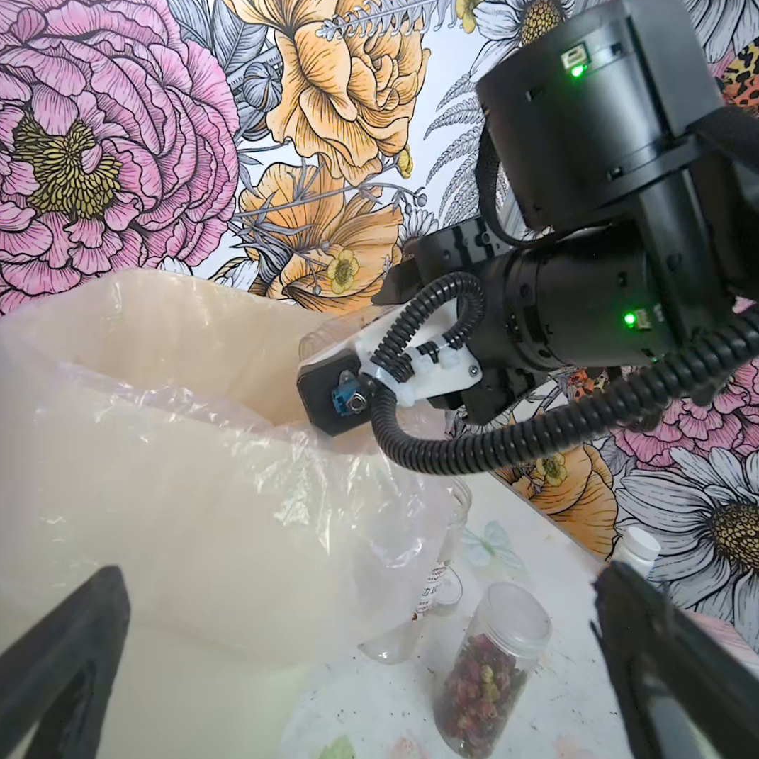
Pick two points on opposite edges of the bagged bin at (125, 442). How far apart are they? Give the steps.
Real span ~ 24.0 cm
Edges: (37, 303), (299, 677)
Span in pixels = sqrt((299 - 37)**2 + (677 - 303)**2) = 457 px
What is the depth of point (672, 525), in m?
0.716
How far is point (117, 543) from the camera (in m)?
0.205
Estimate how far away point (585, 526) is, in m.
0.809
